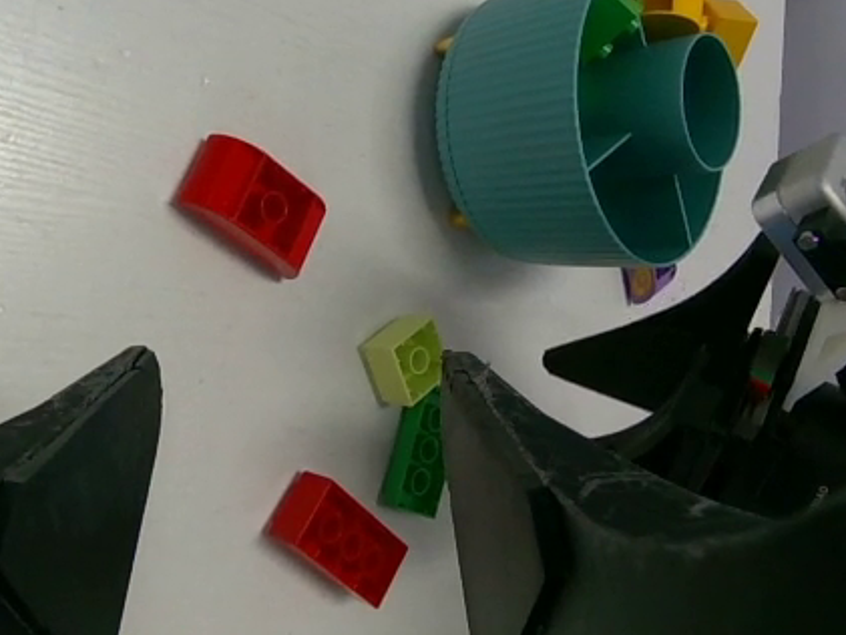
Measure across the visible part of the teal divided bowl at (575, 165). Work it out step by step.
True size ~ 14.3 cm
Edge pixels: (437, 108), (738, 108)
Size in pixels = 738 - 437 = 301 px
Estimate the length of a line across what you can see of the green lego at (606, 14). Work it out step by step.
True size ~ 2.3 cm
Edge pixels: (588, 11), (639, 21)
Size in pixels = sqrt((639 - 588)**2 + (21 - 11)**2) = 52 px
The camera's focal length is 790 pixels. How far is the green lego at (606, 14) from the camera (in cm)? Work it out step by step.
Distance = focal length * true size / size in pixels = 790 * 2.3 / 52 = 34.9 cm
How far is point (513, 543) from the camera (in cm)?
8.9
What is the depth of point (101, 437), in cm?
11.1
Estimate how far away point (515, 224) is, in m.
0.372
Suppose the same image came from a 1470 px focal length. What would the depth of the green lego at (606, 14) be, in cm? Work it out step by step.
Distance = focal length * true size / size in pixels = 1470 * 2.3 / 52 = 65.0 cm
